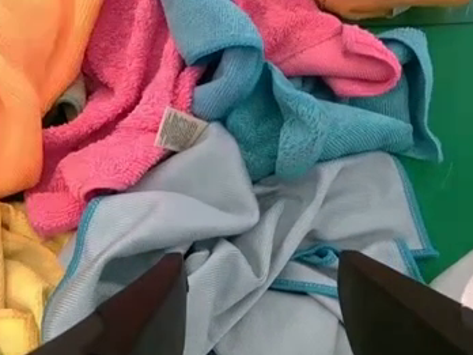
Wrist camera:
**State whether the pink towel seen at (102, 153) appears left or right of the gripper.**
Left

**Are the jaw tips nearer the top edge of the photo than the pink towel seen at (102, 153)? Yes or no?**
No

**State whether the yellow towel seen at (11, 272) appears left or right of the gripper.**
Left

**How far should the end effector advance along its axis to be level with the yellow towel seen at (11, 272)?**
12.8 cm

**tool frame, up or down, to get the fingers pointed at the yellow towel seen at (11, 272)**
Down

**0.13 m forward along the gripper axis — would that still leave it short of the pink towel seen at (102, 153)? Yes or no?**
Yes

